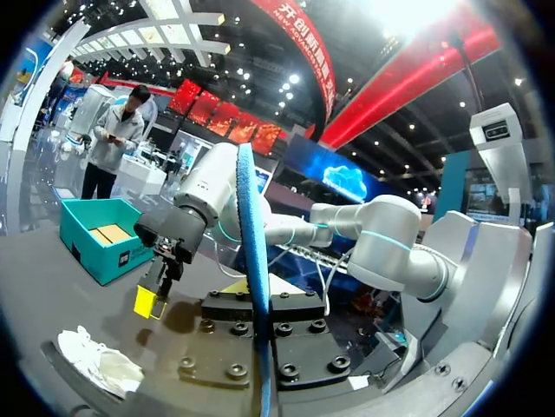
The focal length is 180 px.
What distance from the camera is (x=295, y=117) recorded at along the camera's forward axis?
226.41 inches

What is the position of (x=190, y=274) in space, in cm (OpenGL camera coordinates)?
(-35.3, -29.1, -70.8)

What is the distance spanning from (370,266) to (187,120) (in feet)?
21.586

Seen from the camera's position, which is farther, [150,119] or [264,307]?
[150,119]

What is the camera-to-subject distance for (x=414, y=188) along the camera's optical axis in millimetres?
5769

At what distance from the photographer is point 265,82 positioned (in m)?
4.624

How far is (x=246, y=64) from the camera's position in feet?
13.412

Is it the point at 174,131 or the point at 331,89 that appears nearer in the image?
the point at 331,89

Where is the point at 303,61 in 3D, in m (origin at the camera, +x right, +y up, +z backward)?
(0.768, 3.455, -3.270)

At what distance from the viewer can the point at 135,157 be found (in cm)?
390.3

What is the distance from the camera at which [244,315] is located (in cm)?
7.0

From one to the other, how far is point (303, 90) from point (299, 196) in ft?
11.957

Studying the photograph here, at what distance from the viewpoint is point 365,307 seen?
9.020ft

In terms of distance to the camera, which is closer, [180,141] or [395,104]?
[395,104]

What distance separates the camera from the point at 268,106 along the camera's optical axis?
5.794 meters

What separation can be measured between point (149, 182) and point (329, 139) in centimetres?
530.9

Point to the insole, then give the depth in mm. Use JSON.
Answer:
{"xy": [252, 252], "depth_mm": 75}

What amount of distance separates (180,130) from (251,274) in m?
6.463
